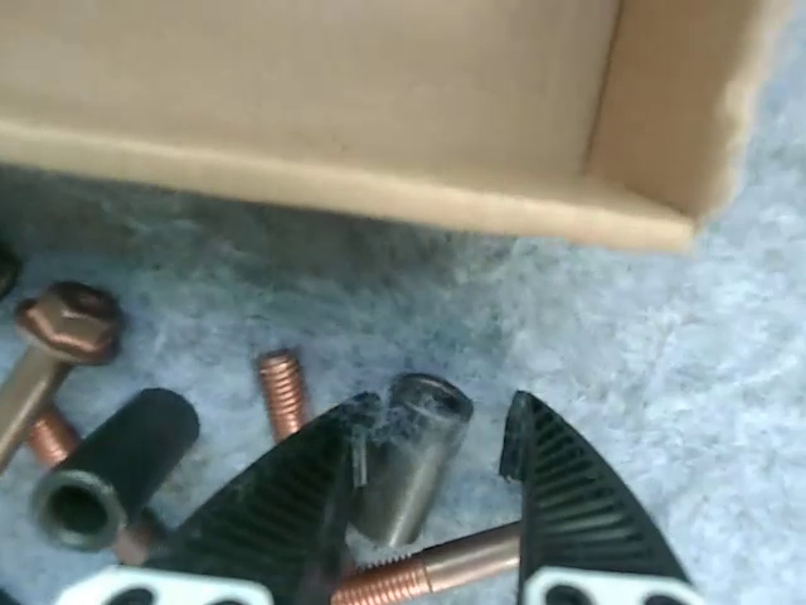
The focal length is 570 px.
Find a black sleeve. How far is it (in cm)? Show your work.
Position in the image: (409, 455)
Endpoints: (373, 541), (441, 378)
Apparent span = √((441 - 373)² + (541 - 378)²) = 177 px
Actual span ≈ 3.7 cm
Depth = focal length · actual span / apparent span = 570 · 3.7 / 177 = 11.9 cm
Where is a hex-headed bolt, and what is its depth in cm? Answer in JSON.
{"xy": [57, 333], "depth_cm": 11.2}
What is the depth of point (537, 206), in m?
0.063
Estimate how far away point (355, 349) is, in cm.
12.5
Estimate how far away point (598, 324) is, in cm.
12.0
